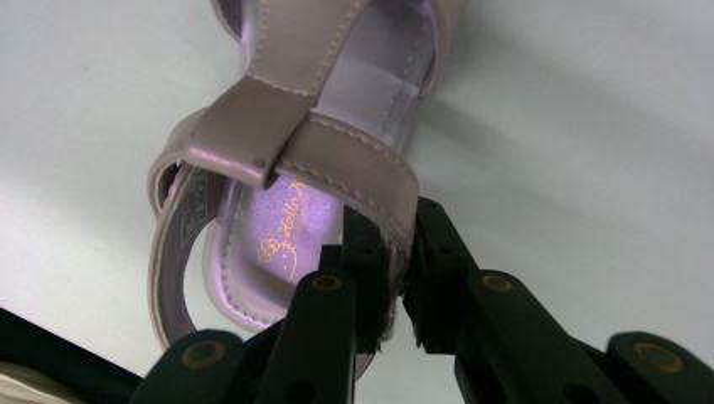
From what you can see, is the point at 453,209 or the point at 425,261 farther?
the point at 453,209

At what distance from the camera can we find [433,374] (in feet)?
0.481

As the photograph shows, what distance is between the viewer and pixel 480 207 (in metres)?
0.128

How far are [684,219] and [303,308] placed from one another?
0.441ft

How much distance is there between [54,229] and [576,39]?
20.2 centimetres

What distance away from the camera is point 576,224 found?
127mm

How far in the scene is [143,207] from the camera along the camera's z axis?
0.459ft

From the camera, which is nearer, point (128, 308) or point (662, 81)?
point (662, 81)

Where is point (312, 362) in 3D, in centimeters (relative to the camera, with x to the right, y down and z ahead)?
(-0.6, 2.3, 5.2)

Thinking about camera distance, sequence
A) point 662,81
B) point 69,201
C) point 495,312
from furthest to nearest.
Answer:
point 69,201 > point 662,81 > point 495,312

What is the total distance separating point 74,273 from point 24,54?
8.5 cm

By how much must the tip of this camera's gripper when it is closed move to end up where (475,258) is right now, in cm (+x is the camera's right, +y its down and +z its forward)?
(3.5, 1.4, 2.1)

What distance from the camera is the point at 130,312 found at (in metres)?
0.152

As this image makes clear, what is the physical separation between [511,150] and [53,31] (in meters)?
0.164

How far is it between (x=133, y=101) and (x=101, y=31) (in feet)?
0.082

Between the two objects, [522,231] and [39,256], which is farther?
[39,256]

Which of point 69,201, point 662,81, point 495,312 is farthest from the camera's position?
point 69,201

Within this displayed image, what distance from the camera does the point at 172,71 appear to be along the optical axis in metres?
0.127

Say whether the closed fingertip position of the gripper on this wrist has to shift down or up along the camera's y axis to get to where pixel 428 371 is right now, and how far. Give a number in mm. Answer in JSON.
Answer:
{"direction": "down", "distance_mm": 62}

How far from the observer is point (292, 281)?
10.7cm

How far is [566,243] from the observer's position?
5.06 inches

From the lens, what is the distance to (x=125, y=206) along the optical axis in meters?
0.141

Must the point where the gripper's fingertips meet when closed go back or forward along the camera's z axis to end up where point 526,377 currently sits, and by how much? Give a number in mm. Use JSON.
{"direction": "back", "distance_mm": 63}

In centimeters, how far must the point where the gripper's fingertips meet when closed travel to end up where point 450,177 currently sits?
3.1

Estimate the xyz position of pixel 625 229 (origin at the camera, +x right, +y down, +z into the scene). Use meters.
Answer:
(0.093, 0.010, 0.125)

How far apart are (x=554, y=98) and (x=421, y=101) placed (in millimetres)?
45

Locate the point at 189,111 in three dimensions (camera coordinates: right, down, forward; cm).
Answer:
(-5.9, -3.2, 12.9)
